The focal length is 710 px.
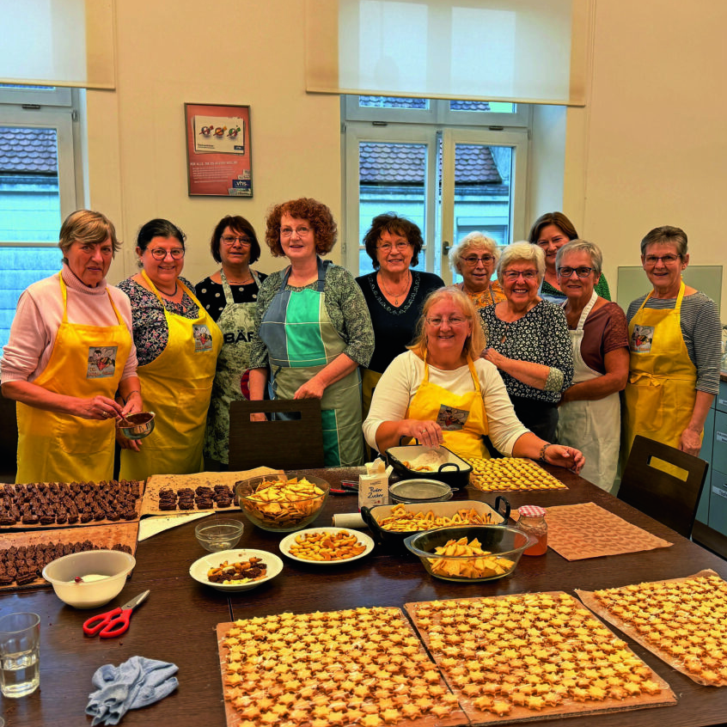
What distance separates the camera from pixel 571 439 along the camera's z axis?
9.77ft

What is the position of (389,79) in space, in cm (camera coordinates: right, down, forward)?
(14, -153, 381)

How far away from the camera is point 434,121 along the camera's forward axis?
172 inches

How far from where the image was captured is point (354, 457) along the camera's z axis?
2963mm

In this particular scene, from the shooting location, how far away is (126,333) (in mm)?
2577

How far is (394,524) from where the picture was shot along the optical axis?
169cm

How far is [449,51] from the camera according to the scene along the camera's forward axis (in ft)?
12.7

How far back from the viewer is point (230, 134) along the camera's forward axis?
3.64 meters

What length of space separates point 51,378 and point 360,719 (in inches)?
70.2

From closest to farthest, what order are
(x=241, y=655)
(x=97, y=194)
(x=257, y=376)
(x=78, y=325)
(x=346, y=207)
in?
1. (x=241, y=655)
2. (x=78, y=325)
3. (x=257, y=376)
4. (x=97, y=194)
5. (x=346, y=207)

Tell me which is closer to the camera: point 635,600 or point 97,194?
point 635,600

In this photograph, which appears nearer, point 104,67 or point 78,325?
point 78,325

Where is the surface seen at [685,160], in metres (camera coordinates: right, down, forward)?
(1.98, -1.25, 4.31)

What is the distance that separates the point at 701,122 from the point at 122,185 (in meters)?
3.40

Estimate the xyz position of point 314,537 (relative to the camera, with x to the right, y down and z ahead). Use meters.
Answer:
(-0.11, 0.41, 1.69)

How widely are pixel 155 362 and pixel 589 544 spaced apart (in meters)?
1.80

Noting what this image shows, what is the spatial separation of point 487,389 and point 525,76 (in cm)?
238

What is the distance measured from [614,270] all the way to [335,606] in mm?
3422

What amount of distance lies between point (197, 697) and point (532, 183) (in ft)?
13.2

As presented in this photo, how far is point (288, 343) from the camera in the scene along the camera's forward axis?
2881mm

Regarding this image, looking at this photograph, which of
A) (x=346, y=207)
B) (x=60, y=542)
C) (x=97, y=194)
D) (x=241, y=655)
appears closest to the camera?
(x=241, y=655)

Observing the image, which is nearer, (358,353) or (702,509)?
(358,353)

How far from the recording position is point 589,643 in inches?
49.3
